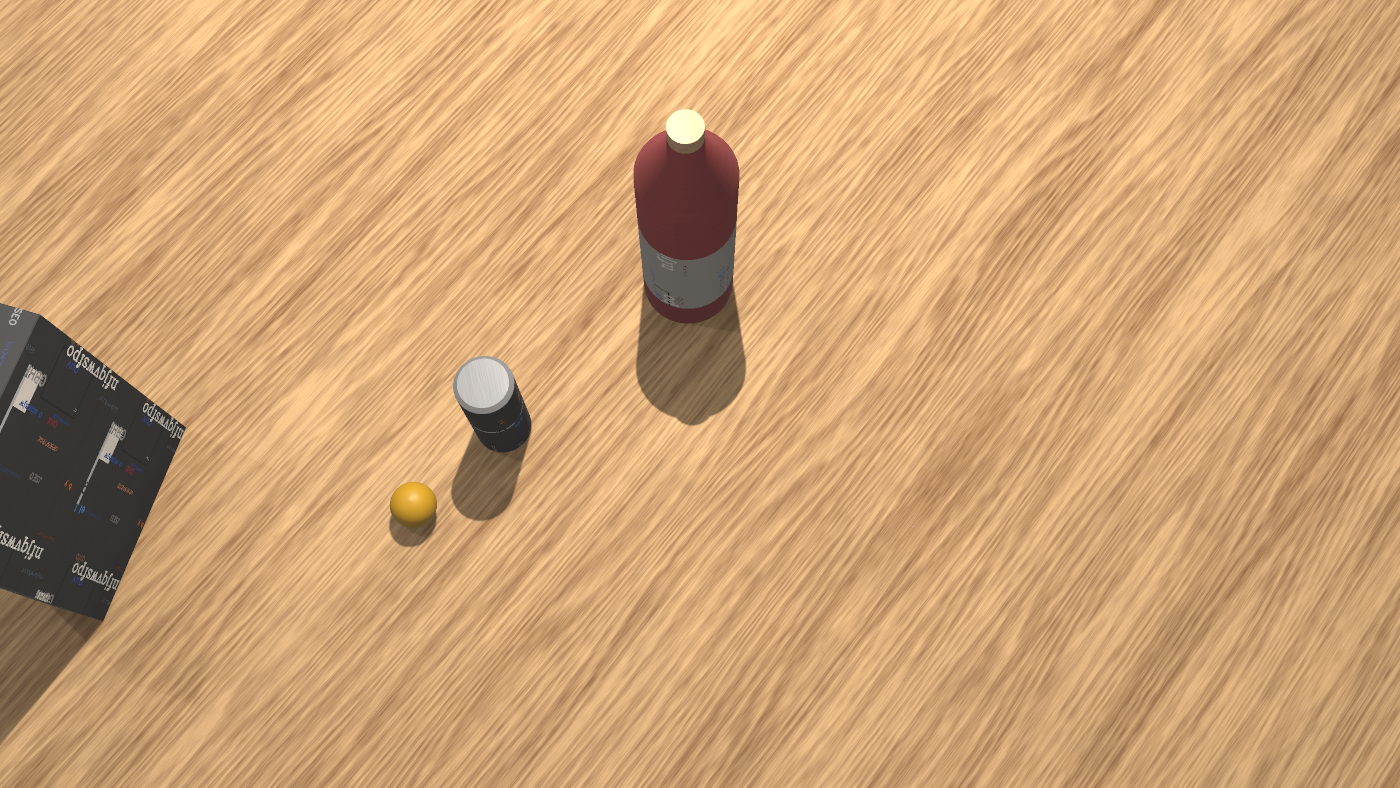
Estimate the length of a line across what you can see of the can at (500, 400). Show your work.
Actual size ≈ 5.0 cm
Edge pixels: (467, 417), (519, 391)
Size in pixels = √((519 - 467)² + (417 - 391)²) = 58 px
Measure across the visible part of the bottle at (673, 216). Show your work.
Actual size ≈ 8.3 cm
Edge pixels: (637, 216), (736, 216)
Size in pixels = 736 - 637 = 99 px
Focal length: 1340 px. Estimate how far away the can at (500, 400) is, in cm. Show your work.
Depth = focal length × actual size / size in pixels = 1340 × 5.0 / 58 = 115.5 cm
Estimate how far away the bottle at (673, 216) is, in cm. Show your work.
Depth = focal length × actual size / size in pixels = 1340 × 8.3 / 99 = 112.3 cm
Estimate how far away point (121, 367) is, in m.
1.299
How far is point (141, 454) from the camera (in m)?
1.207
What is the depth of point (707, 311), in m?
1.294
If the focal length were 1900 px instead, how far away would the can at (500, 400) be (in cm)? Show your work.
Depth = focal length × actual size / size in pixels = 1900 × 5.0 / 58 = 163.8 cm
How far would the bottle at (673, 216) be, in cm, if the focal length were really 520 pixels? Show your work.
Depth = focal length × actual size / size in pixels = 520 × 8.3 / 99 = 43.6 cm
